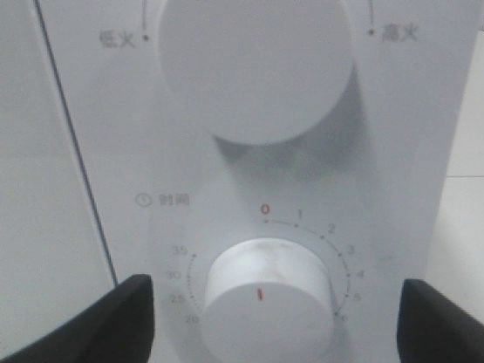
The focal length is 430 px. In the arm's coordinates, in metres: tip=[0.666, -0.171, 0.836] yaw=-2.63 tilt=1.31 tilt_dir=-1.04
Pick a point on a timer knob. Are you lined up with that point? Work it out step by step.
Timer knob: pixel (271, 310)
Where the gripper would land, going straight down: (280, 307)
Gap right in the image ≈ -0.002 m
Gap up in the image ≈ -0.004 m
Image right, in the arm's axes = (cos(yaw), sin(yaw)) = (cos(-2.63), sin(-2.63)) = (-0.872, -0.490)
Image up, in the arm's axes = (-sin(yaw), cos(yaw)) = (0.490, -0.872)
Move = gap right × image right + gap up × image up = -0.002 × (-0.872, -0.490) + (-0.004) × (0.490, -0.872) = (0.000, 0.004) m
New position = tip + move = (0.666, -0.171) + (0.000, 0.004) = (0.666, -0.167) m
Length of the move = √(0.000² + 0.004²) = 0.004 m
Lined up (within 0.02 m)? 0.004 < 0.02, so yes
